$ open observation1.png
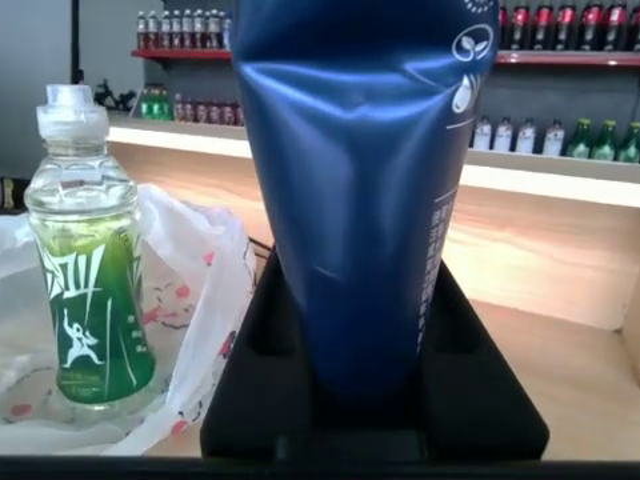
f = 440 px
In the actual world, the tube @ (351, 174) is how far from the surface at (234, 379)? 4.2 centimetres
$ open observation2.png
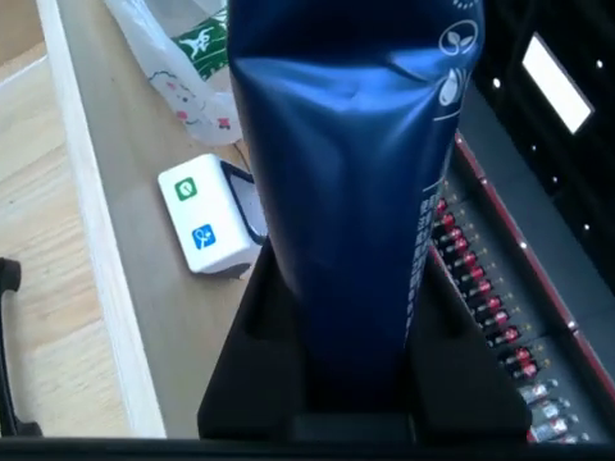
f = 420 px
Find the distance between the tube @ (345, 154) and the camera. 5.2 centimetres
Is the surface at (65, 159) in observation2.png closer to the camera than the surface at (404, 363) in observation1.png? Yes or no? no
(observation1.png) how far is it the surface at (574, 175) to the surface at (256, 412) 42.6 centimetres
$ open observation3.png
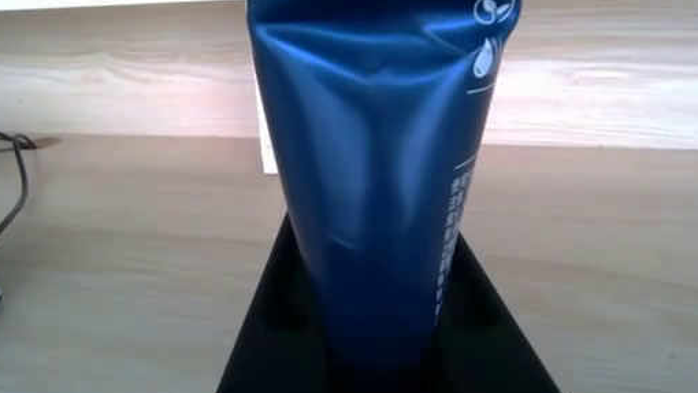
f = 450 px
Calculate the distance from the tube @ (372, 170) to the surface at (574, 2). 42.6 centimetres
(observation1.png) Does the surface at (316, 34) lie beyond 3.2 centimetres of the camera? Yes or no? yes
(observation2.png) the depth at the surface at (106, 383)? 25.5 centimetres
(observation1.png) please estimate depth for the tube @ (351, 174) 5.4 centimetres
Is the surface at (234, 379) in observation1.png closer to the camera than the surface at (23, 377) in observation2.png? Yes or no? yes
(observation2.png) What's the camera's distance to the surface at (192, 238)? 35.8 centimetres
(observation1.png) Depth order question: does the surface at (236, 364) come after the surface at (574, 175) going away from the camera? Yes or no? no
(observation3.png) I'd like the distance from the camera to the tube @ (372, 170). 5.7 centimetres
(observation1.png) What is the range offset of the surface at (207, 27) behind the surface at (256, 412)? 186.5 centimetres
